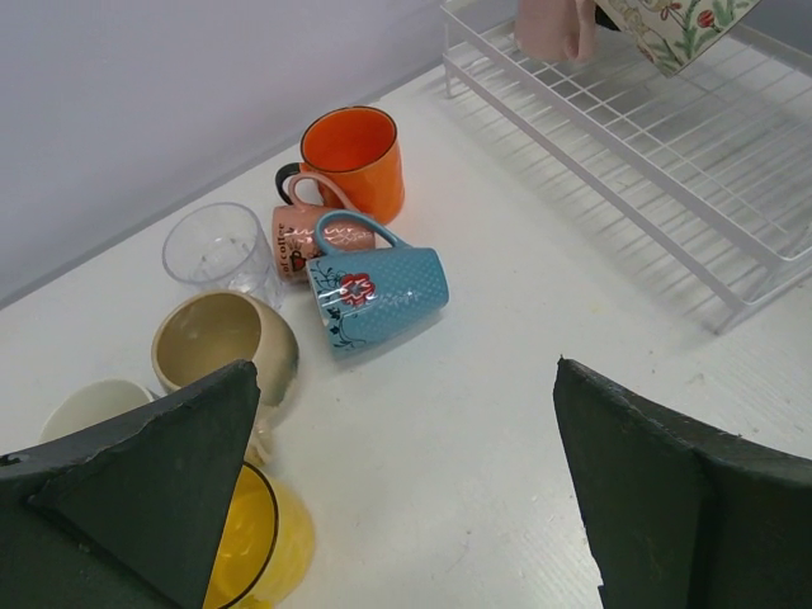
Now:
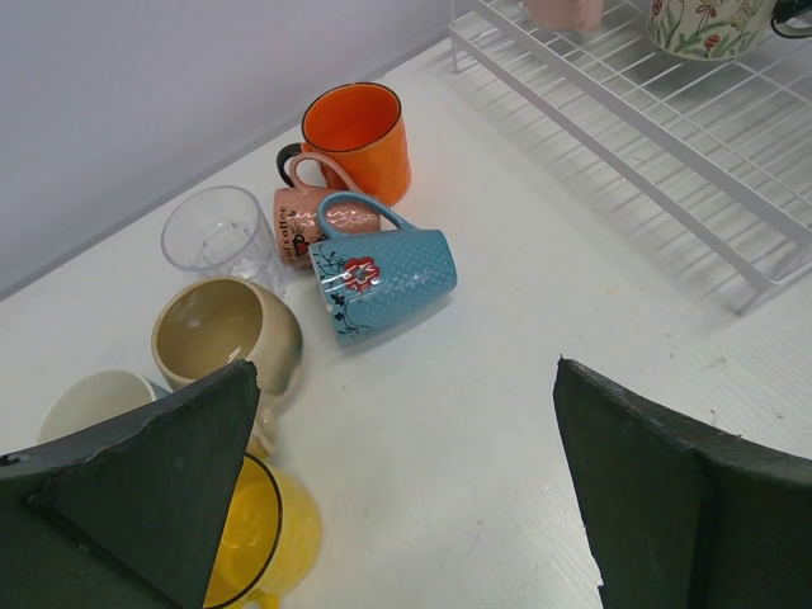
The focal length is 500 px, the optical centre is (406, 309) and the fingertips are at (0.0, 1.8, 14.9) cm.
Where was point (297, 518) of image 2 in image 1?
[291, 526]
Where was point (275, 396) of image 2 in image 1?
[271, 407]
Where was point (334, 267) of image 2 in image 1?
[331, 282]
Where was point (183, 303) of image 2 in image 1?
[182, 316]
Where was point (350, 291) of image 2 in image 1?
[346, 305]
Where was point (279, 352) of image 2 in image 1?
[276, 363]
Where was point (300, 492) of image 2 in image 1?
[294, 501]
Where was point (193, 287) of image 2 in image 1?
[192, 300]
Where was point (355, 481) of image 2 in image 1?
[348, 491]
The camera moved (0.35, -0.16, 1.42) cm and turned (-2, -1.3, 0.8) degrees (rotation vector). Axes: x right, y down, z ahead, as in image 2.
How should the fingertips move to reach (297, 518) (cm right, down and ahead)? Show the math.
Same point in image 1: (291, 526)
Lens distortion: small, but the parallax is too slight for a reliable depth
Depth: about 30.4 cm
Right of the camera = (x - centre x) * depth / focal length = (297 - 406) * 30.4 / 500 = -6.6 cm
Down from the camera = (y - centre y) * depth / focal length = (518 - 309) * 30.4 / 500 = 12.7 cm
From the fingertips = (right, down, depth) - fingertips = (-6.6, 12.7, 30.4) - (0.0, 1.8, 14.9) = (-6.6, 10.9, 15.5) cm
If I closed now, would that point be between the fingertips? no
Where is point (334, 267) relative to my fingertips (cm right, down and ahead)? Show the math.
Same point in image 1: (331, 282)
Lens distortion: small
Corrected for the turn = (331, 282) rotated by (2, 1.3, -0.8) degrees = (342, 266)
Disparity in x = 342 - 334 = 8 px, too small to triangulate
Depth: about 35.9 cm
Right of the camera = (x - centre x) * depth / focal length = (334 - 406) * 35.9 / 500 = -5.2 cm
Down from the camera = (y - centre y) * depth / focal length = (267 - 309) * 35.9 / 500 = -3.0 cm
From the fingertips = (right, down, depth) - fingertips = (-5.2, -3.0, 35.9) - (0.0, 1.8, 14.9) = (-5.2, -4.8, 21.0) cm
If I closed now, would that point be between the fingertips? no
